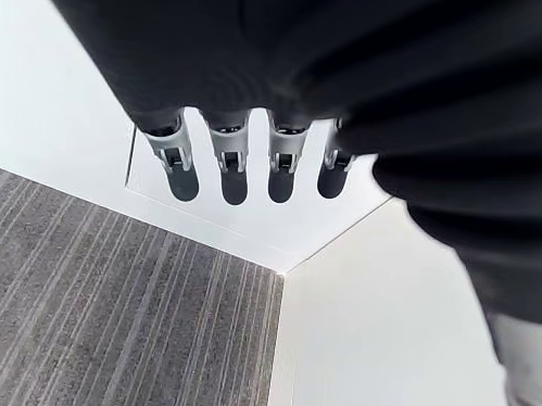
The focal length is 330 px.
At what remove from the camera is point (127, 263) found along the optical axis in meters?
0.598

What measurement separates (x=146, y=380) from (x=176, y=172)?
503 millimetres

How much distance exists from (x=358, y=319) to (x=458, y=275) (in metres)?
0.172

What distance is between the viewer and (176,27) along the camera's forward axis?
0.061m

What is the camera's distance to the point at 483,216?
6.7cm

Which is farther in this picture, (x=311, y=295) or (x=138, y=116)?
(x=311, y=295)

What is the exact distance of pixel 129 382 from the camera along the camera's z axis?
514mm

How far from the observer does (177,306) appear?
60.1 centimetres

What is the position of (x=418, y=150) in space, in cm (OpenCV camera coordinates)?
(2.9, -1.1, 6.5)

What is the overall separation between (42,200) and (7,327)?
21.2 cm

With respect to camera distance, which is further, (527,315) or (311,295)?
(311,295)

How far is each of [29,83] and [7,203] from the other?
0.773 ft

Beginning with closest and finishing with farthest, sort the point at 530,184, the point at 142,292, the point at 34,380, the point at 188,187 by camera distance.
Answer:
the point at 530,184
the point at 188,187
the point at 34,380
the point at 142,292

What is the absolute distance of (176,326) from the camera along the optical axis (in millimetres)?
585

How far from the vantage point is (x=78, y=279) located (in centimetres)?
54.9

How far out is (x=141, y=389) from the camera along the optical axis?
1.696 ft

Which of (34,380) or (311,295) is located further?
(311,295)

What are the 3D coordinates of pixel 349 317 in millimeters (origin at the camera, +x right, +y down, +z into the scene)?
(120, 175, 511)

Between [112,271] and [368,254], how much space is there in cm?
43.5

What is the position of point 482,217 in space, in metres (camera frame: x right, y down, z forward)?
(0.043, 0.003, 0.068)

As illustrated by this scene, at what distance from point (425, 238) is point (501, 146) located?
41.0cm

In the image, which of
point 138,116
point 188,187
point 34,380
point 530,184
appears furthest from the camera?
point 34,380

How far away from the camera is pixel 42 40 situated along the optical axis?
1.232ft
